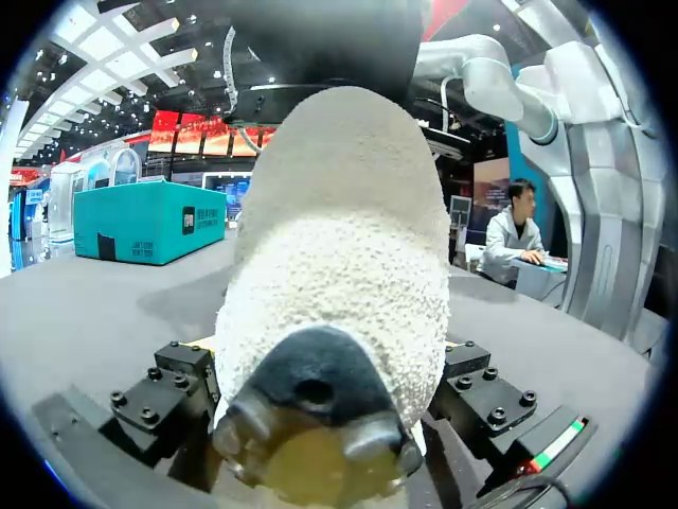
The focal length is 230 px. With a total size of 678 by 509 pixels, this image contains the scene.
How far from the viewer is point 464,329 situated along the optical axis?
186 mm

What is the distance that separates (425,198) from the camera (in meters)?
0.06

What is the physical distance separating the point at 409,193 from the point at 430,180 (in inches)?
0.42

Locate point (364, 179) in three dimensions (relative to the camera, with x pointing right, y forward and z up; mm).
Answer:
(9, 61, 21)

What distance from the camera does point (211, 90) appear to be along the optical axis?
11.637 feet

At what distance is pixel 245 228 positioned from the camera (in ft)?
0.21

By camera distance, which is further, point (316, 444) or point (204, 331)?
point (204, 331)

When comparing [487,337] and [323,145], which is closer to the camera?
[323,145]

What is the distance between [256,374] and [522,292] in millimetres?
1271

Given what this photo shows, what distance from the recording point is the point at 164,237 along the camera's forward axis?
0.30m

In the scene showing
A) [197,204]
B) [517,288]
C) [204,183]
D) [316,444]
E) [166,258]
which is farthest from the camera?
[204,183]

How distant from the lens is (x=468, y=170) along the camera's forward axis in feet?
12.24

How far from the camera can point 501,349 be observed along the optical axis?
0.462 ft

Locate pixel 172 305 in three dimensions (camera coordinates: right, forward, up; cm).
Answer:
(-16.1, 18.0, -5.2)

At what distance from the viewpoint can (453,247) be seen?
2414mm

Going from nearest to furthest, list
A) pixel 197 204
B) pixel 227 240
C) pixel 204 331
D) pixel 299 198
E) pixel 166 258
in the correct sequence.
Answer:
pixel 299 198, pixel 204 331, pixel 166 258, pixel 197 204, pixel 227 240

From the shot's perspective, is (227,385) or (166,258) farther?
(166,258)

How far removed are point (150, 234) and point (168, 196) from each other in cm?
7.1

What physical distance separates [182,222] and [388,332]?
438mm

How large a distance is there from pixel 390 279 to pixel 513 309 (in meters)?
0.30

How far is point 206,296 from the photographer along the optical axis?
8.65 inches

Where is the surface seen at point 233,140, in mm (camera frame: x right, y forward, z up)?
(-2337, 4489, 2696)

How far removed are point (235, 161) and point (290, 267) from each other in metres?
5.55
